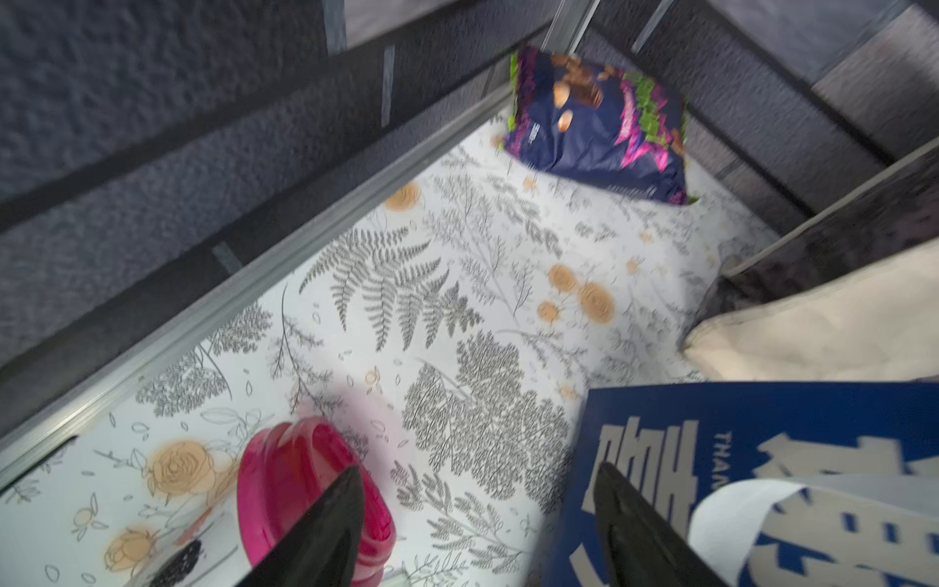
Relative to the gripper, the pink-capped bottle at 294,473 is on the left.
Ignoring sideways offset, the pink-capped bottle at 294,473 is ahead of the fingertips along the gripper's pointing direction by 34 mm.
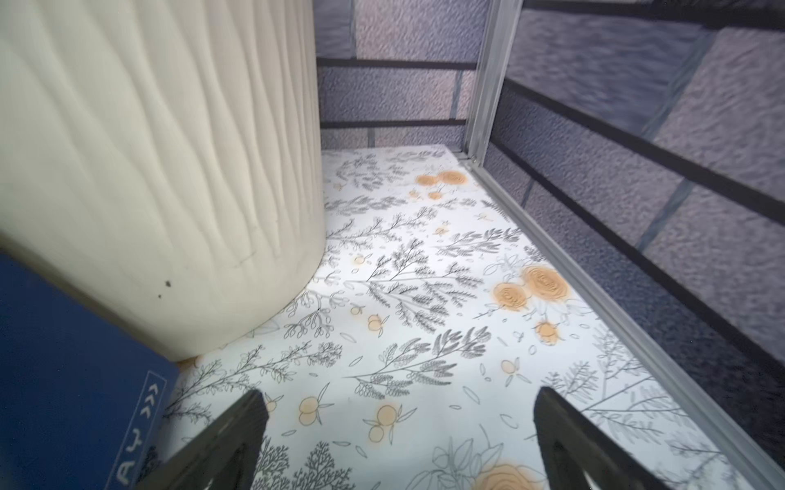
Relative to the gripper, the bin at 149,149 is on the left.
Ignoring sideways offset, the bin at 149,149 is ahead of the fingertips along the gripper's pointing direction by 50 mm.
